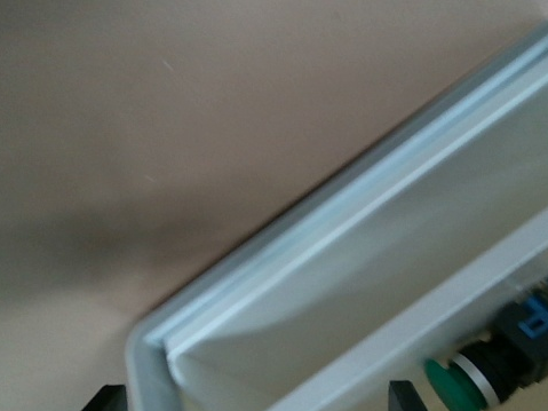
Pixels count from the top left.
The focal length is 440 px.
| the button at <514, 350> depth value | 18 centimetres |
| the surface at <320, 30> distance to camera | 18 centimetres |
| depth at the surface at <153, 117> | 18 centimetres |
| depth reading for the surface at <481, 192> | 23 centimetres |
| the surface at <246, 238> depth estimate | 24 centimetres |
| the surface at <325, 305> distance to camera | 24 centimetres |
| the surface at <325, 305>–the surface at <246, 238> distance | 6 centimetres |
